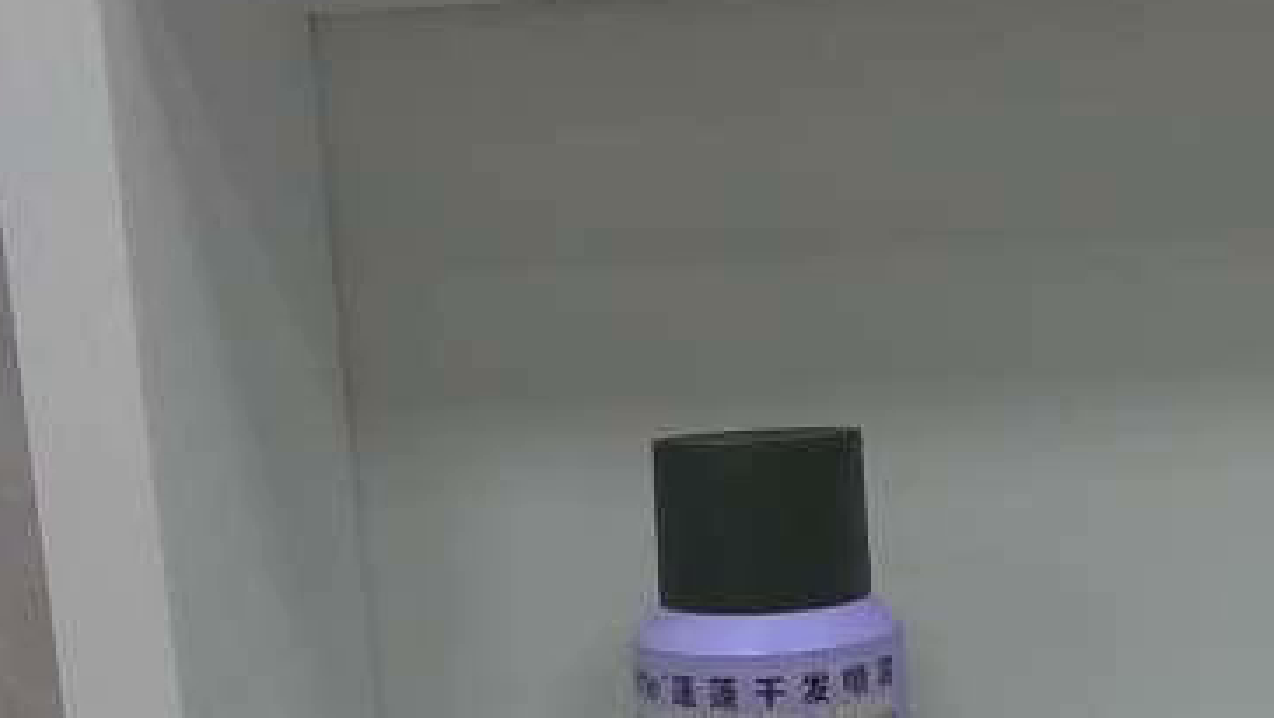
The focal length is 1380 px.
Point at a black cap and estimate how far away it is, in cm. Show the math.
Pixel: (761, 509)
Opposite edges: (660, 526), (866, 515)
Size in the image = √((866 − 660)² + (526 − 515)²) = 206 px
Actual size ≈ 3.2 cm
Depth = focal length × actual size / size in the image = 1380 × 3.2 / 206 = 21.4 cm
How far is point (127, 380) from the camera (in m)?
0.184
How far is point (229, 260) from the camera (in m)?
0.217
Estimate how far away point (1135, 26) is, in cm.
26.9
